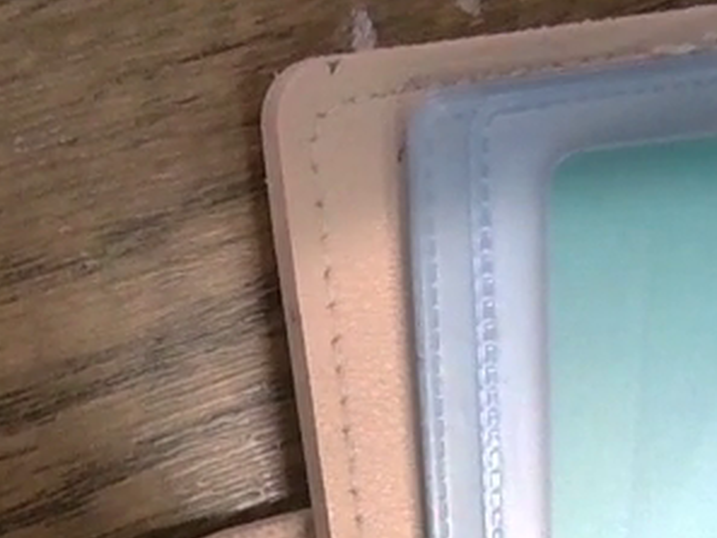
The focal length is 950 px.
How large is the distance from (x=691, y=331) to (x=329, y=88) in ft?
0.145

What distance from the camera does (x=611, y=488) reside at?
3.82 inches

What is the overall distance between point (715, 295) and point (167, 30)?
2.28 inches

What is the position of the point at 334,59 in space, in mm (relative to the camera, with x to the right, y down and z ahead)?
(-2, -17, 80)

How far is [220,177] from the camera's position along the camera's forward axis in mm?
82

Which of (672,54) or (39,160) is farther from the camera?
(672,54)

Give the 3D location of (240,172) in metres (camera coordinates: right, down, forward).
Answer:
(-0.010, -0.008, 0.083)

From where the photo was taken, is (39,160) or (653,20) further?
(653,20)

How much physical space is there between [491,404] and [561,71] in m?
0.031

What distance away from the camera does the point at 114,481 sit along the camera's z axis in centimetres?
8.2

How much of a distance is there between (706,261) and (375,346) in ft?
0.112

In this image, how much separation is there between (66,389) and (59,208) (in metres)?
0.015

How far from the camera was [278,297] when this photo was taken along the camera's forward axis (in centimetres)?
8.6

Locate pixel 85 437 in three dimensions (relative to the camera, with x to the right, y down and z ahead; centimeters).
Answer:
(-2.4, 1.5, 8.0)

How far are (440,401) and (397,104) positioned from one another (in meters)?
0.027

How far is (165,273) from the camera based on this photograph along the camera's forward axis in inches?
3.20

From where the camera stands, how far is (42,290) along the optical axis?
3.02 inches

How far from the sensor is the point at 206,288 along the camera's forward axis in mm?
83

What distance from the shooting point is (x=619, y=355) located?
9.5 cm

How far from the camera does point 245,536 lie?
0.087 metres
